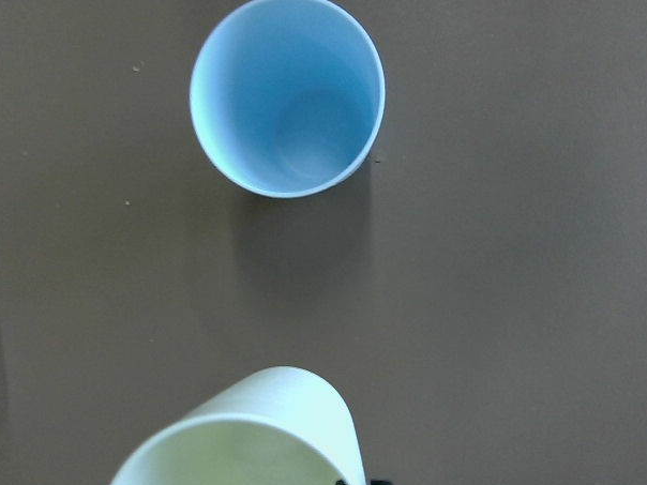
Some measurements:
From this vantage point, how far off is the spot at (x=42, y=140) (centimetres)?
Approx. 29.6 centimetres.
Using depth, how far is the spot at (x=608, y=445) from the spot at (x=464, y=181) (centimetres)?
Approx. 15.4 centimetres.
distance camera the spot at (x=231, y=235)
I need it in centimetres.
Approx. 28.0 centimetres.
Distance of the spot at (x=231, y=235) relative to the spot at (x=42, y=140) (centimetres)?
Approx. 13.1 centimetres.
